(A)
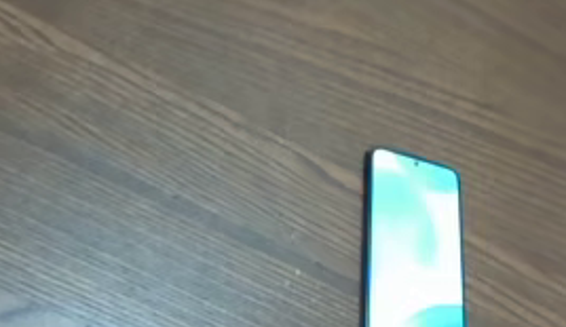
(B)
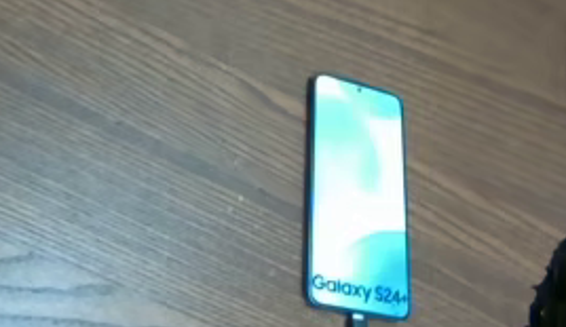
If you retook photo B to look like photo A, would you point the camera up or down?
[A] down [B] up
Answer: B
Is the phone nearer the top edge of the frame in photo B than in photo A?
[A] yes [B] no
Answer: A
